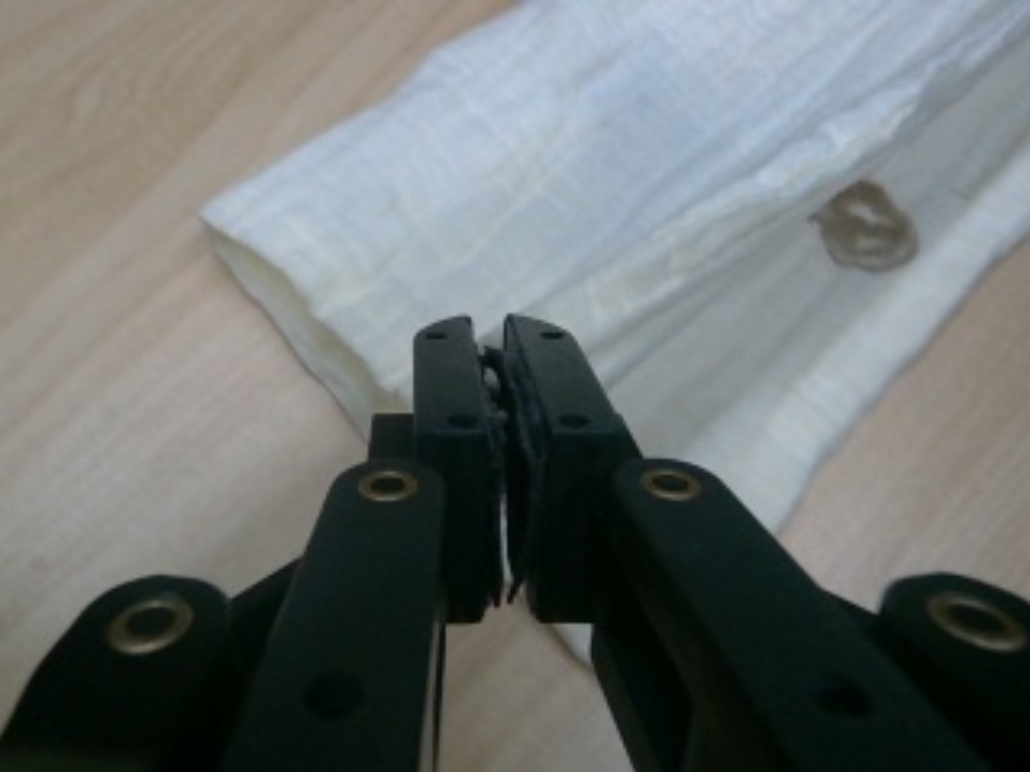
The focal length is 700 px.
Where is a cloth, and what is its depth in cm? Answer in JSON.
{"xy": [582, 182], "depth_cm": 18.5}
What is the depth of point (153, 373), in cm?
16.0
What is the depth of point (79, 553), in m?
0.144
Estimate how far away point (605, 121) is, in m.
0.193
